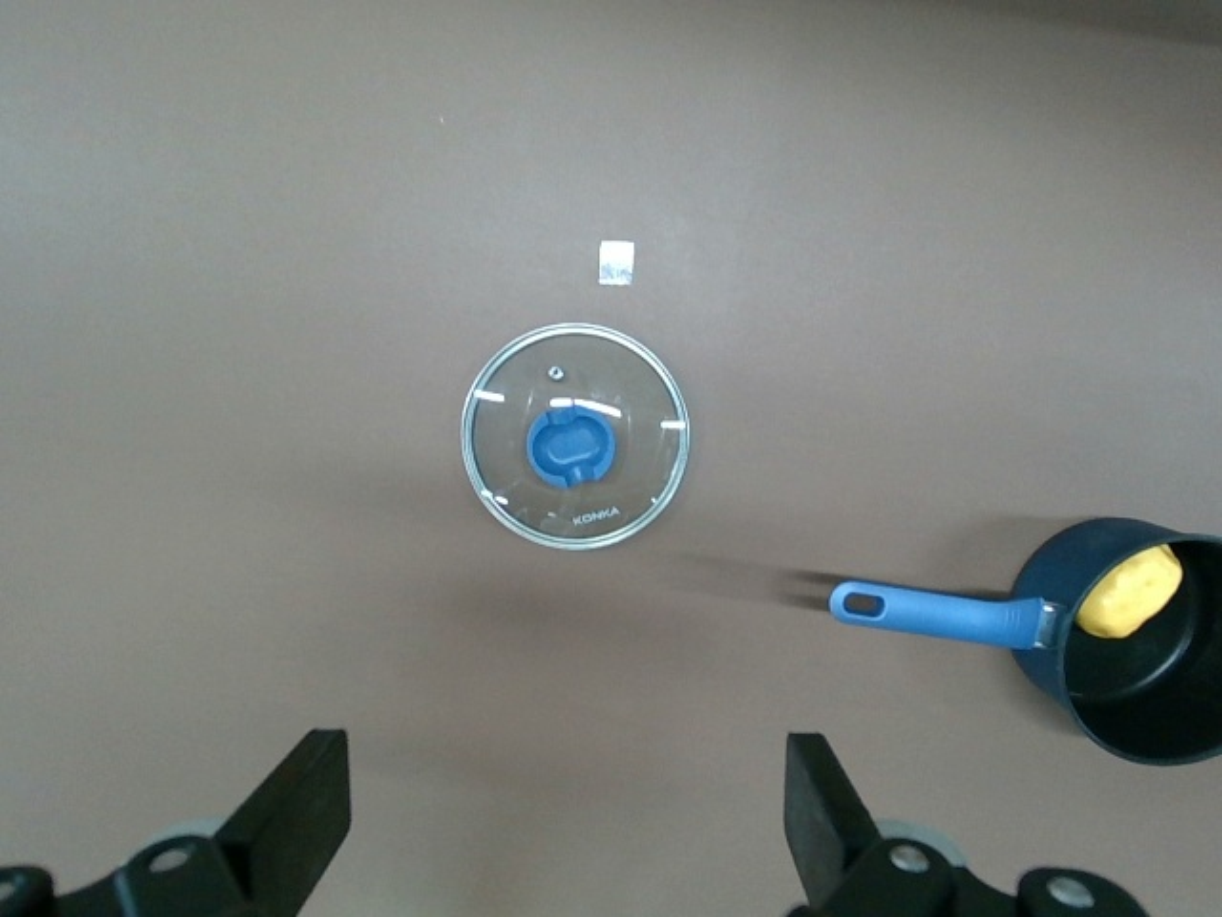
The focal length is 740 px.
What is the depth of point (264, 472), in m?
0.564
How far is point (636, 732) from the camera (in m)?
0.600
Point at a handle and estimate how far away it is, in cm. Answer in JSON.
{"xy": [1020, 621], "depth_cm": 50.2}
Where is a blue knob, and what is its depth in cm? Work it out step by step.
Position in the image: (569, 440)
Opposite edges: (527, 454), (614, 439)
Apparent span = sqrt((614 - 527)^2 + (454 - 439)^2) = 88 px
Real span ≈ 6.2 cm
Distance from the camera = focal length * real span / apparent span = 740 * 6.2 / 88 = 52.1 cm
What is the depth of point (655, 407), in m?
0.560
